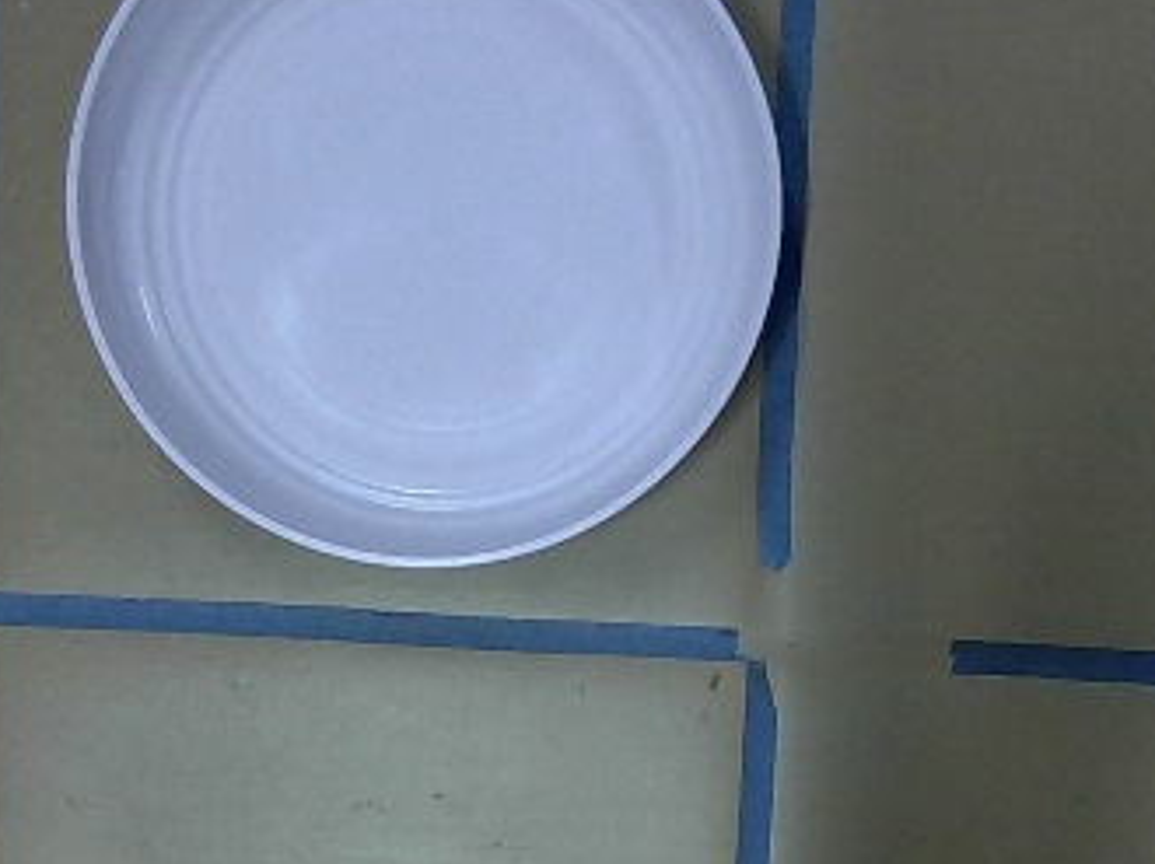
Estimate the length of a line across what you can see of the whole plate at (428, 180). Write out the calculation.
Physical size ≈ 20.0 cm
Edge pixels: (68, 202), (778, 202)
Size in the image = 778 - 68 = 710 px
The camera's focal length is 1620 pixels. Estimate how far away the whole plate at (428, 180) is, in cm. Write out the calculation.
Distance = focal length · physical size / size in the image = 1620 · 20.0 / 710 = 45.6 cm
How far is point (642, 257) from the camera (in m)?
0.469
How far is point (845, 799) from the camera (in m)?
0.491
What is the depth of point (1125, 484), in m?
0.481
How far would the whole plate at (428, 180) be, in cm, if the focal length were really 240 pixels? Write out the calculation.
Distance = focal length · physical size / size in the image = 240 · 20.0 / 710 = 6.8 cm
